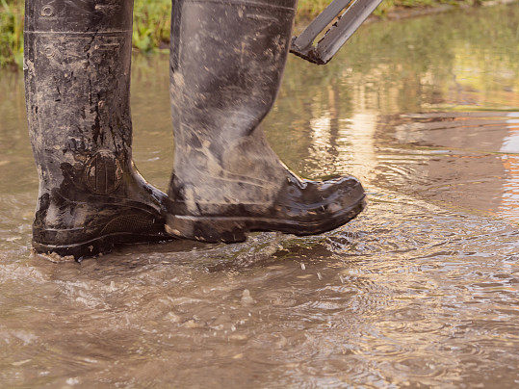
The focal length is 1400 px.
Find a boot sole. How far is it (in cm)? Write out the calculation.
Location: (252, 224)
Edges: (166, 230), (364, 207)
Size in pixels = sqrt((364 - 166)**2 + (230 - 207)**2) = 199 px
True size ~ 28.0 cm
Depth = focal length * true size / size in pixels = 1400 * 28.0 / 199 = 197.0 cm
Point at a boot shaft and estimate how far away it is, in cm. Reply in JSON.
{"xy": [78, 84], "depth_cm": 196.7}
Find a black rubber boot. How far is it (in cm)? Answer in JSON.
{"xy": [235, 105], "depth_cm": 192.4}
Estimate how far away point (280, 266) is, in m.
1.979
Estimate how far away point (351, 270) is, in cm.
195.5
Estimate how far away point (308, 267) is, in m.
1.973
